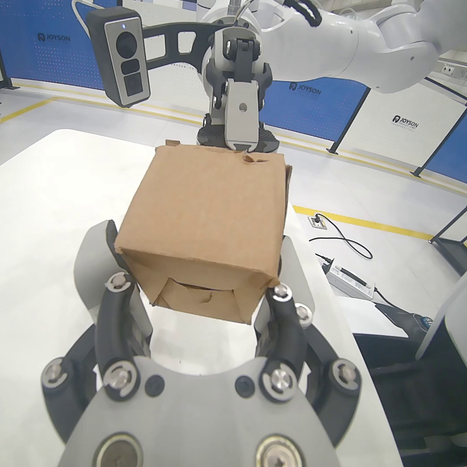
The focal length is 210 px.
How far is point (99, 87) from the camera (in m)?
2.55
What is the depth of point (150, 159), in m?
0.50
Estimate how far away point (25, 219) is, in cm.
29.3
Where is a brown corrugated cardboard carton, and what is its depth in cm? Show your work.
Location: (200, 237)
Endpoints: (122, 221), (281, 241)
Apparent size = sqrt((281 - 122)**2 + (241 - 221)**2) = 160 px
Real size ~ 7.1 cm
Depth = focal length * real size / apparent size = 210 * 7.1 / 160 = 9.3 cm
